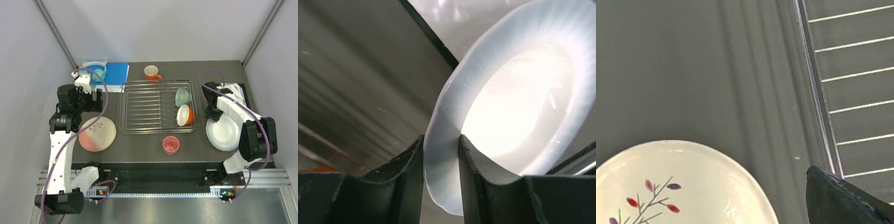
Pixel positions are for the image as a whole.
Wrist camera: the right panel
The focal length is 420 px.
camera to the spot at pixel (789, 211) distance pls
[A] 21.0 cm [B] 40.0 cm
[B] 40.0 cm
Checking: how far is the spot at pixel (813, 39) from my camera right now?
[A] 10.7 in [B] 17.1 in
[B] 17.1 in
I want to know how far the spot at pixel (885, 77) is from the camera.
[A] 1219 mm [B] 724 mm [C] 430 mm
[C] 430 mm
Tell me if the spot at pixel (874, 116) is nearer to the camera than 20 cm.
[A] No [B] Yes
[A] No
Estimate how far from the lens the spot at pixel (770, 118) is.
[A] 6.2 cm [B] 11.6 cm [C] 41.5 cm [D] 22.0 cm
[C] 41.5 cm
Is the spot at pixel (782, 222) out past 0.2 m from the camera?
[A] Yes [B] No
[A] Yes
